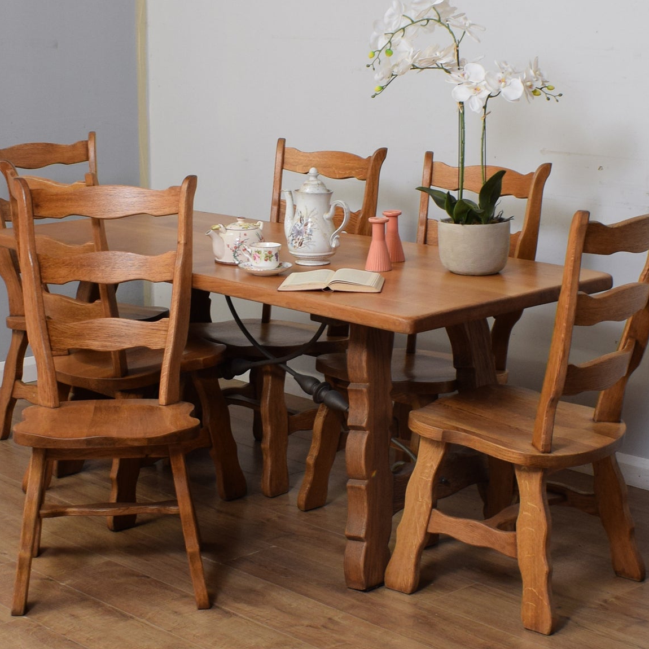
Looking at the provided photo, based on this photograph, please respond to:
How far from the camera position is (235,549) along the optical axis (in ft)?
8.55

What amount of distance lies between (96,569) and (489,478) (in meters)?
1.06

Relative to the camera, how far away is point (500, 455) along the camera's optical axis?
7.00 ft

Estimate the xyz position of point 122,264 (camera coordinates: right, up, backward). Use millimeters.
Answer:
(-458, 136, -2251)

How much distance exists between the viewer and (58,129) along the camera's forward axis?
413 centimetres

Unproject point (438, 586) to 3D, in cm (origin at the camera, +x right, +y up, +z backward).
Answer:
(28, -64, -243)

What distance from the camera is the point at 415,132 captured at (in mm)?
3538

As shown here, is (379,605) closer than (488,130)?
Yes

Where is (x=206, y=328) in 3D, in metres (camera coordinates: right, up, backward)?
(-0.37, -0.01, -3.15)

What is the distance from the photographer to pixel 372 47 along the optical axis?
2.48 metres

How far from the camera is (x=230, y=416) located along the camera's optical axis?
145 inches

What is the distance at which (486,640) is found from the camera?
217cm

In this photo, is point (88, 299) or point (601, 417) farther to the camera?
point (88, 299)

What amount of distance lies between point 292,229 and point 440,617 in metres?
1.04

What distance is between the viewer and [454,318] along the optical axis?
7.02ft

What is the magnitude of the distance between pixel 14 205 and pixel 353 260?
892 millimetres

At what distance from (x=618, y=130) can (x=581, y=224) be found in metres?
1.20

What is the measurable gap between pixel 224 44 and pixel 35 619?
2648 millimetres

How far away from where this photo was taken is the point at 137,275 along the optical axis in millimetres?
2257

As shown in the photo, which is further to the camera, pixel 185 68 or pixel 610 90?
pixel 185 68

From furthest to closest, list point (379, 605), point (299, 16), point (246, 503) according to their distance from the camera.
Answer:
point (299, 16)
point (246, 503)
point (379, 605)

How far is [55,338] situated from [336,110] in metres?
1.85

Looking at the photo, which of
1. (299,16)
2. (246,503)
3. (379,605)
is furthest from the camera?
(299,16)
